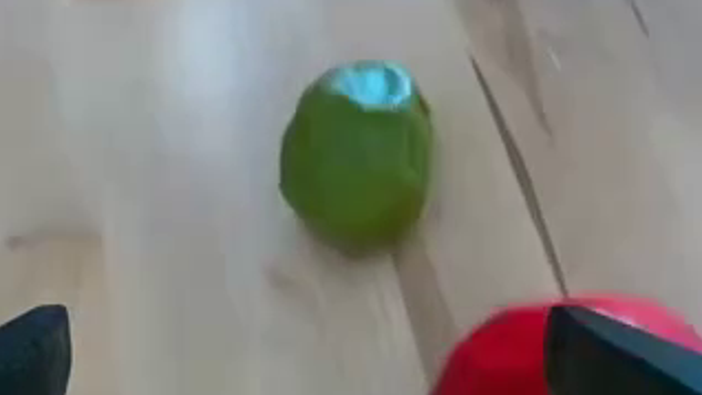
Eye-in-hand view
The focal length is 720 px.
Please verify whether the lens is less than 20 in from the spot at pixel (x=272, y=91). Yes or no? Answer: Yes
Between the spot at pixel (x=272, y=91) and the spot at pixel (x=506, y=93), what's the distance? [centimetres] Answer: 7.7 cm
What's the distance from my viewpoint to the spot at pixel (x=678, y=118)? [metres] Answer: 0.236 m
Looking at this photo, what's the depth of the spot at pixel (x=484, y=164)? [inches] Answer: 9.1 in
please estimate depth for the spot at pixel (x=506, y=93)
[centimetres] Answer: 24.2 cm
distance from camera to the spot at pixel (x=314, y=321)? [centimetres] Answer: 21.2 cm
